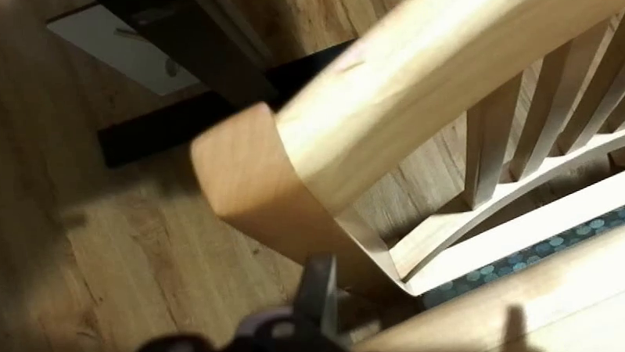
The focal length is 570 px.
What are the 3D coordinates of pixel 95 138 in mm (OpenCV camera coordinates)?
(-404, -69, 1145)

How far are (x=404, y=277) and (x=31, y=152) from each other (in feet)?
3.006

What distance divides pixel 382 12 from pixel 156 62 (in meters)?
0.449

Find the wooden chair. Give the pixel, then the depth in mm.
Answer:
(439, 62), 171 mm

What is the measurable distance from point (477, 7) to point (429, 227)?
0.318 meters

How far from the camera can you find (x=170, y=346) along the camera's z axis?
0.356 ft

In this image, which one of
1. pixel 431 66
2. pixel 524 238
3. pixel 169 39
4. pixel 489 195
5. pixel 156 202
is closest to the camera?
pixel 431 66

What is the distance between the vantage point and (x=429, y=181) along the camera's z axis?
3.416ft

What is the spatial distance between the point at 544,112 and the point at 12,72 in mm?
1125

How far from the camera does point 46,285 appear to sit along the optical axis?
1.124 metres

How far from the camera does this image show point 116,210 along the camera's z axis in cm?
112.1

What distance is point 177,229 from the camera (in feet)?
3.601

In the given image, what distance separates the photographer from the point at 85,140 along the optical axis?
114.7 centimetres

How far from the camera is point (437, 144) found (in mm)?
1049

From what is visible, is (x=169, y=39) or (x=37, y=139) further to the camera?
(x=37, y=139)

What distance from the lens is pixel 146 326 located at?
108.4 cm

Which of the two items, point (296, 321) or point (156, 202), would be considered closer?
point (296, 321)

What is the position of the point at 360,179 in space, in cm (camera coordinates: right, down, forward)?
(1.6, 0.1, 19.5)
